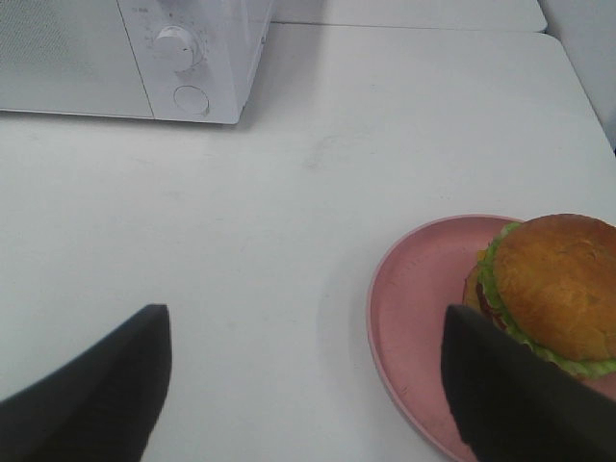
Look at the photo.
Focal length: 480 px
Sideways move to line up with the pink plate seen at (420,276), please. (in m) With respect to the gripper tips, the lateral displacement of the pink plate seen at (420,276) is 0.098 m right.
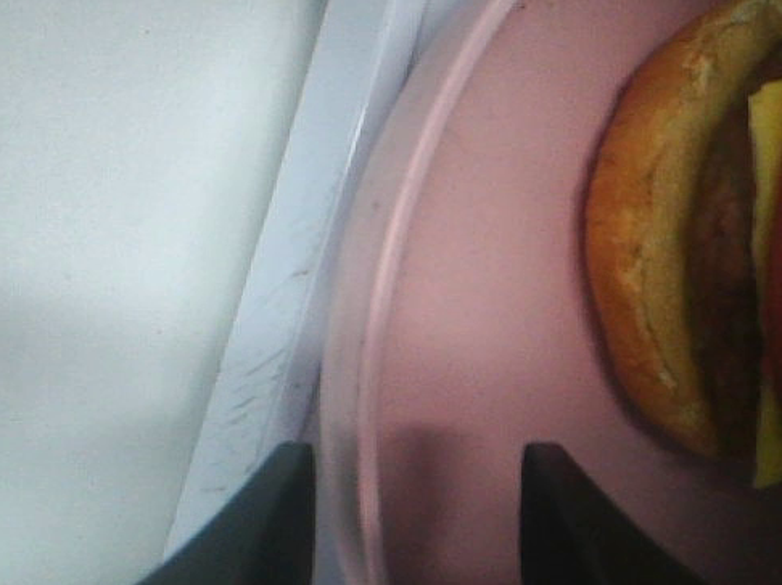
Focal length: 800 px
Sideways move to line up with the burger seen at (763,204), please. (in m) With respect to the gripper tips, the lateral displacement of the burger seen at (763,204) is 0.061 m right.
